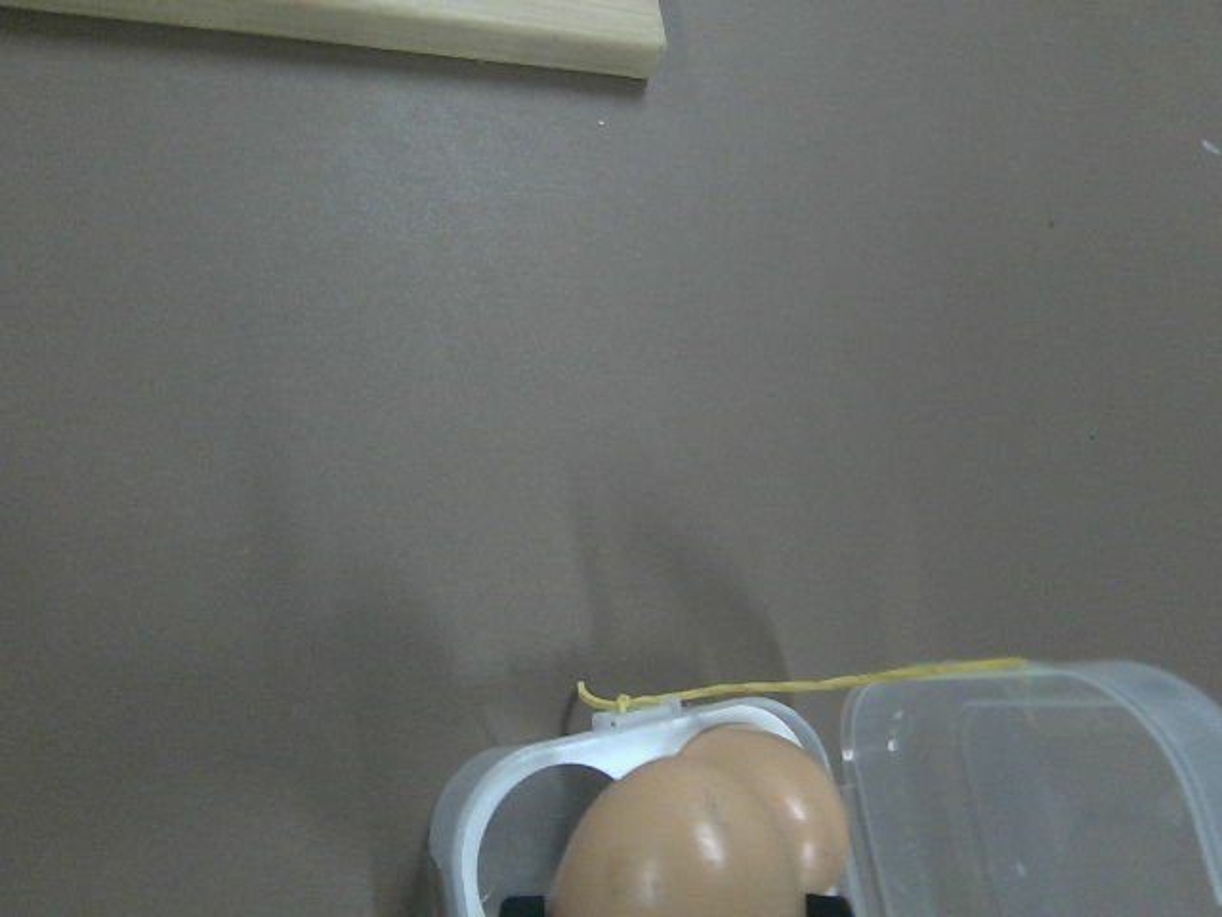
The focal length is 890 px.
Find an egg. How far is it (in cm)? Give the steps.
Position in the image: (676, 841)
Opposite edges: (571, 835), (783, 835)
Apparent size = 783 − 571 = 212 px
Real size ≈ 3.7 cm
Depth = focal length × real size ÷ apparent size = 890 × 3.7 ÷ 212 = 15.5 cm
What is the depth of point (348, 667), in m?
0.229
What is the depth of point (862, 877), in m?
0.229
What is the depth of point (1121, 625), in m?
0.344
